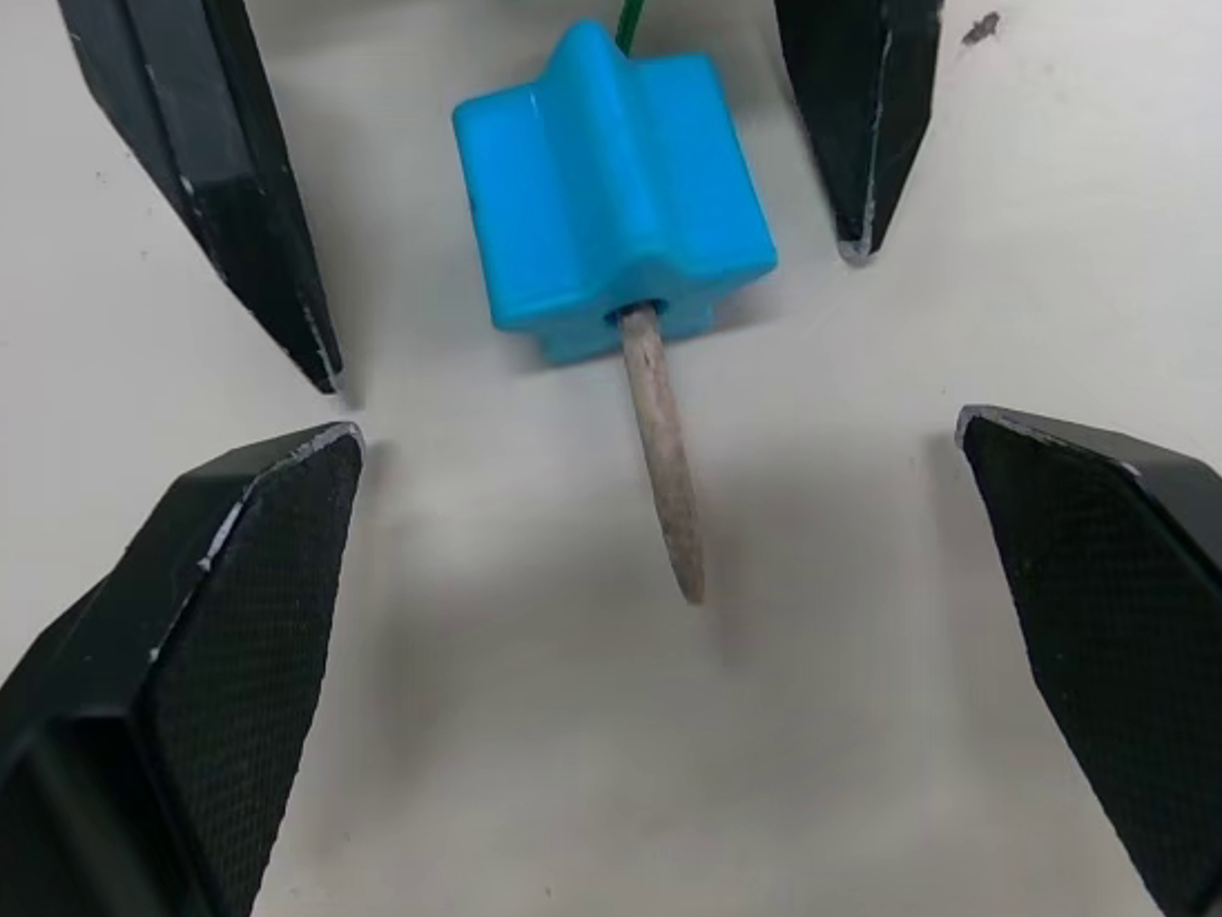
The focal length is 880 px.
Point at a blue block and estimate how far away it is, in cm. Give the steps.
Location: (607, 172)
Endpoints: (577, 25), (637, 300)
Size in pixels = √((637 − 577)² + (300 − 25)²) = 281 px
Real size ≈ 3.2 cm
Depth = focal length × real size / size in pixels = 880 × 3.2 / 281 = 10.0 cm
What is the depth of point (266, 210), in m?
0.093
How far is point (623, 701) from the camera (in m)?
0.101
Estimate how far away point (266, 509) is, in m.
0.075
